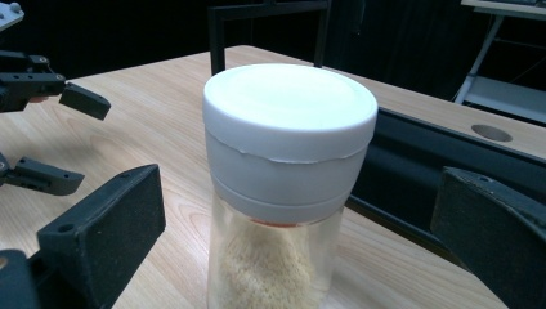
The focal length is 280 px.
Q1. How far off is pixel (x=456, y=80) from whoever took this picture?
(a) 1.5 m
(b) 0.7 m
A1. (a) 1.5 m

Q2. Judging from the image, how far is pixel (x=430, y=36) from pixel (x=141, y=77)?
(a) 1.7 m
(b) 2.6 m
A2. (a) 1.7 m

Q3. i need the depth for pixel (x=469, y=22)
(a) 0.7 m
(b) 1.4 m
A3. (b) 1.4 m

Q4. From the camera's viewpoint, is pixel (x=430, y=36) closer in than pixel (x=141, y=77)?
(a) No
(b) Yes
A4. (a) No

Q5. Depth to pixel (x=415, y=22), please.
(a) 2.7 m
(b) 8.1 m
(c) 4.7 m
(d) 1.6 m
A5. (d) 1.6 m

Q6. How far into the scene is pixel (x=90, y=182), counting from the camera?
A6. 0.2 m

